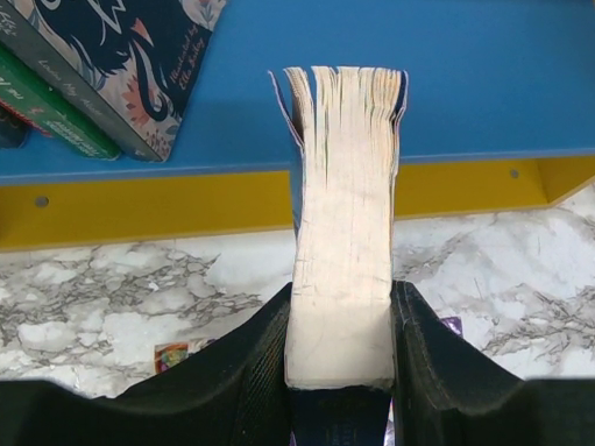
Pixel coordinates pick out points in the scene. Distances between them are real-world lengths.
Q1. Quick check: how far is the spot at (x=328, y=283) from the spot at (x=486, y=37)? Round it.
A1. About 32 centimetres

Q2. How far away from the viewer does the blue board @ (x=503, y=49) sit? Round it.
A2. About 37 centimetres

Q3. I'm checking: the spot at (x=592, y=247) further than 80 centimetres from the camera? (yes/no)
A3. No

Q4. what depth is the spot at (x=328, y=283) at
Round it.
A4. About 12 centimetres

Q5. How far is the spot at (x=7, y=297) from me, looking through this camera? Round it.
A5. About 42 centimetres

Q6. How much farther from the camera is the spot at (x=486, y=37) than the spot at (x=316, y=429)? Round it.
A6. About 25 centimetres

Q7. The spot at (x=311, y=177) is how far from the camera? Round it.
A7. About 13 centimetres

